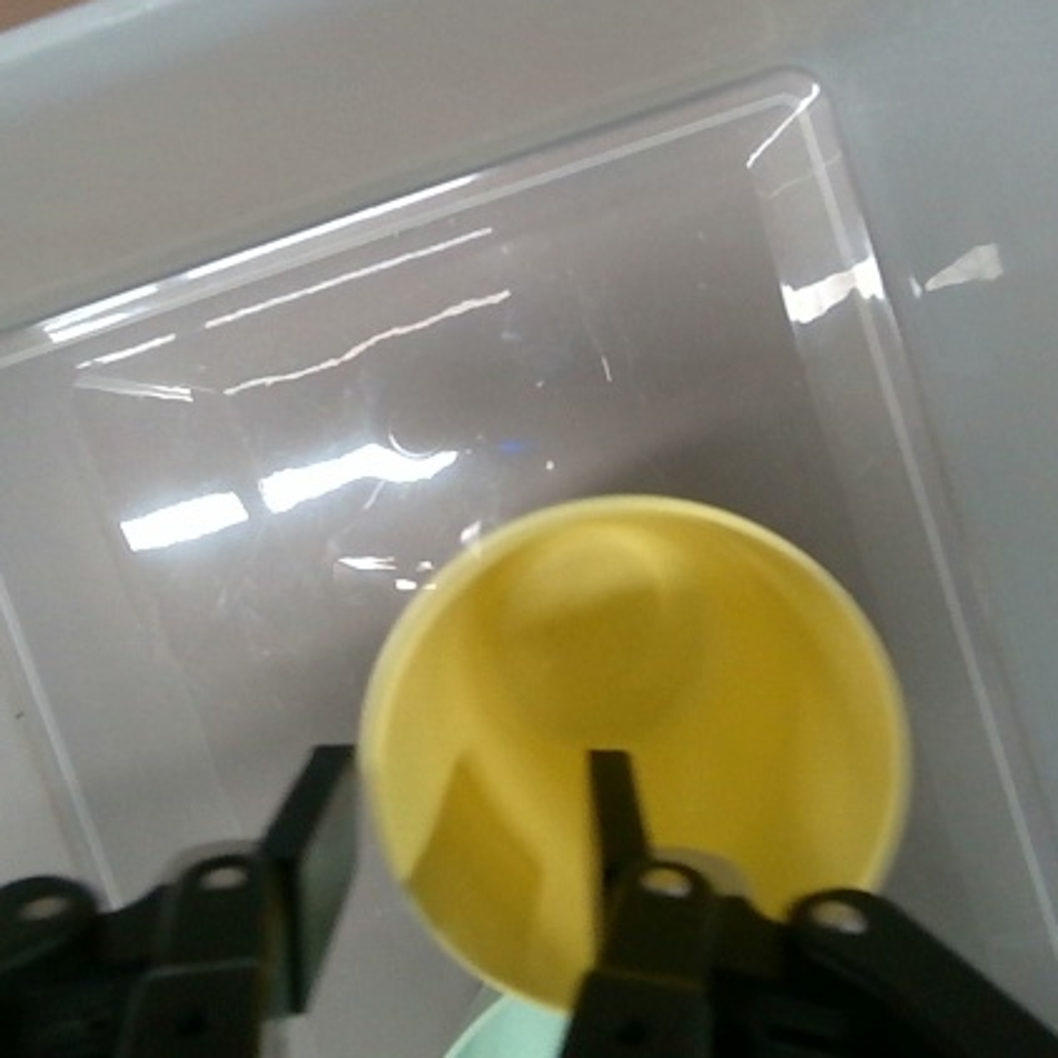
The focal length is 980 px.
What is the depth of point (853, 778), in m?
0.146
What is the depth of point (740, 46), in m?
0.196
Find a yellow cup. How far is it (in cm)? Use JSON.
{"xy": [653, 628], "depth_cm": 20.3}
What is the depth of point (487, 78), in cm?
17.0
